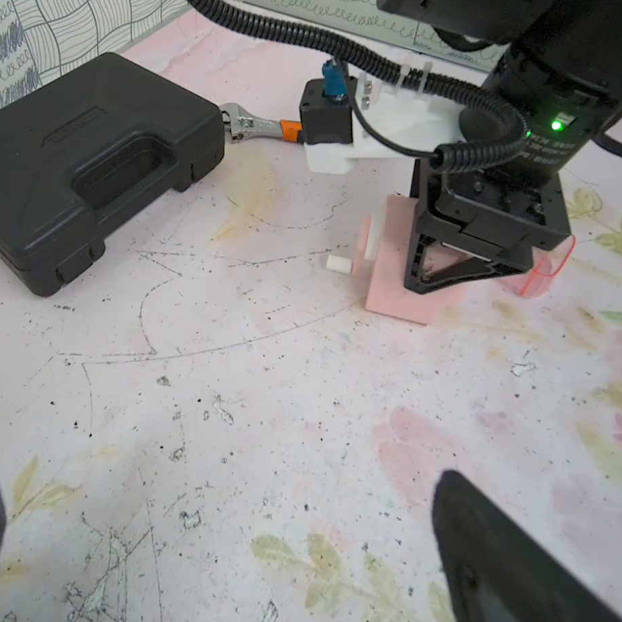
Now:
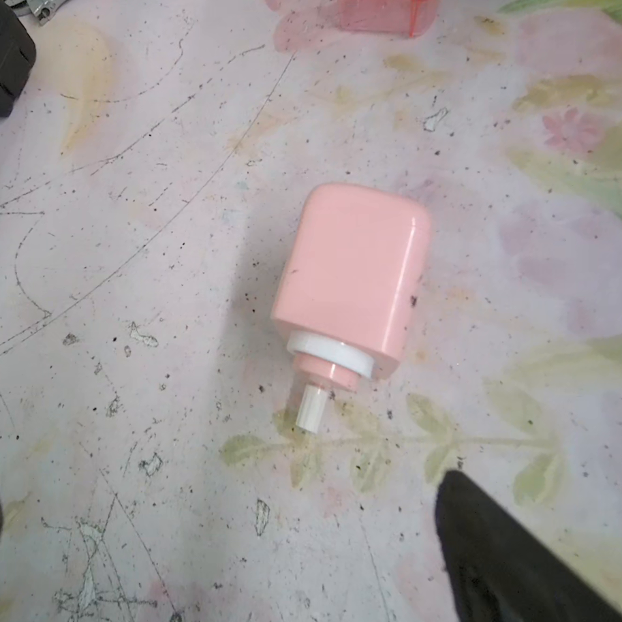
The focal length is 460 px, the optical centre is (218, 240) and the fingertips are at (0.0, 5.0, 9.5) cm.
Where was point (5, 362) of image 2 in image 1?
[104, 371]
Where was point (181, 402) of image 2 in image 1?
[234, 481]
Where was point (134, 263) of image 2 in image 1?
[237, 349]
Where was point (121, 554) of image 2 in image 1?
[136, 582]
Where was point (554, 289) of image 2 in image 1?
[589, 562]
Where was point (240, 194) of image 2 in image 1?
[341, 342]
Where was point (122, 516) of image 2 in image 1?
[150, 549]
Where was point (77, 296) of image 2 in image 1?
[182, 350]
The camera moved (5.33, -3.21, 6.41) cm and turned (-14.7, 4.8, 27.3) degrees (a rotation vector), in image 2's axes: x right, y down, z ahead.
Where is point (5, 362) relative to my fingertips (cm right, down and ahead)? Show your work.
Same point in image 1: (104, 371)
Lens distortion: small
With the camera's turn undone = (104, 371) rotated by (14.7, -4.8, -27.3) degrees = (114, 300)
Parallax in x = 114 - 5 = 109 px
Pixels from centre = 114 - 218 = -104 px
Depth = (focal length · move right - pixels from centre · move ahead) / parallax = (460 · 5.33 - (-104) · 6.41) / 109 = (2451.8 - (-666.64)) / 109 = 3118.44 / 109 = 28.6 cm
Right of the camera ≈ -13.3 cm
Down from the camera ≈ 7.2 cm
From the fingertips = (right, down, depth) - fingertips = (-13.3, 7.2, 28.6) - (0.0, 5.0, 9.5) = (-13.3, 2.2, 19.1) cm
Between the fingers? no
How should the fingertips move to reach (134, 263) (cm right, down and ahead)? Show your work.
Same point in image 1: (237, 349)
Lens distortion: small
With the camera's turn undone = (237, 349) rotated by (14.7, -4.8, -27.3) degrees = (219, 222)
Parallax in x = 219 - 134 = 85 px
Pixels from centre = 219 - 218 = 1 px
Depth = (focal length · move right - pixels from centre · move ahead) / parallax = (460 · 5.33 - 1 · 6.41) / 85 = (2451.8 - 6.41) / 85 = 2445.39 / 85 = 28.8 cm
Right of the camera = (x - centre x) · depth / focal length = (134 - 218) · 28.8 / 460 = -5.3 cm
Down from the camera = (y - centre y) · depth / focal length = (263 - 240) · 28.8 / 460 = 1.4 cm
From the fingertips = (right, down, depth) - fingertips = (-5.3, 1.4, 28.8) - (0.0, 5.0, 9.5) = (-5.3, -3.6, 19.3) cm
Between the fingers? no
